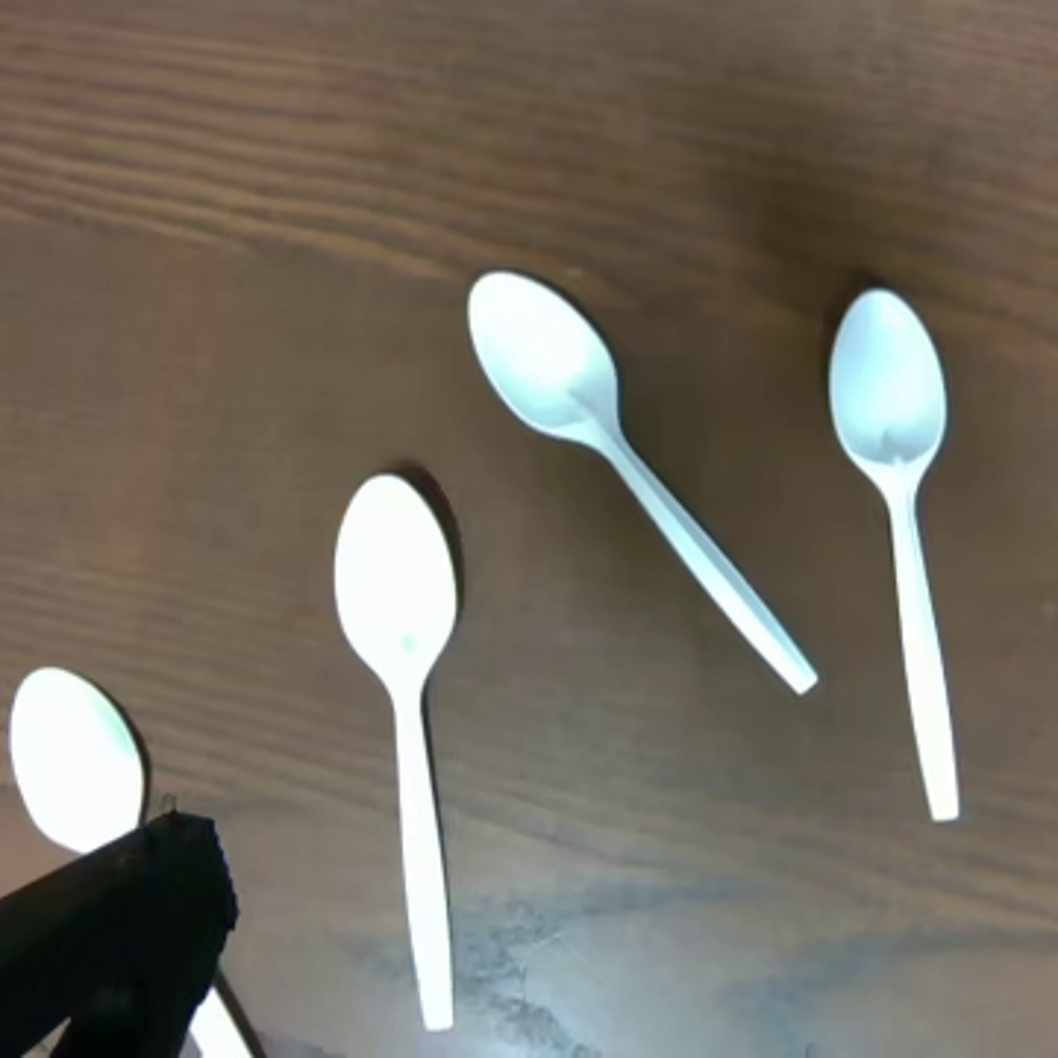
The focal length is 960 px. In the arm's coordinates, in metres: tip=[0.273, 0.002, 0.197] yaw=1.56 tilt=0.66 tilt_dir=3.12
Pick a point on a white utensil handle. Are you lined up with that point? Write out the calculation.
White utensil handle: pixel (706, 562)
Going straight down, the gripper lands at: (651, 770)
Error right in the picture ~ 0.017 m
Error up in the picture ~ 0.065 m
Picture right, in the arm's axes = (cos(yaw), sin(yaw)) = (cos(1.56), sin(1.56)) = (0.011, 1.000)
Picture up, in the arm's axes = (-sin(yaw), cos(yaw)) = (-1.000, 0.011)
Move = error right * picture right + error up * picture up = 0.017 * (0.011, 1.000) + 0.065 * (-1.000, 0.011) = (-0.065, 0.018) m
New position = tip + move = (0.273, 0.002) + (-0.065, 0.018) = (0.208, 0.020) m
Distance to move = sqrt((-0.065)**2 + 0.018**2) = 0.067 m
Lined up (within 0.02 m)? 0.067 >= 0.02, so no
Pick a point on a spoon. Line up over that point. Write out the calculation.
Spoon: pixel (545, 357)
Going straight down, the gripper lands at: (651, 770)
Error right in the picture ~ -0.035 m
Error up in the picture ~ 0.132 m
Picture right, in the arm's axes = (cos(yaw), sin(yaw)) = (cos(1.56), sin(1.56)) = (0.011, 1.000)
Picture up, in the arm's axes = (-sin(yaw), cos(yaw)) = (-1.000, 0.011)
Move = error right * picture right + error up * picture up = -0.035 * (0.011, 1.000) + 0.132 * (-1.000, 0.011) = (-0.132, -0.034) m
New position = tip + move = (0.273, 0.002) + (-0.132, -0.034) = (0.141, -0.032) m
Distance to move = sqrt((-0.132)**2 + (-0.034)**2) = 0.136 m
Lined up to begin with (within 0.02 m)? 0.136 >= 0.02, so no
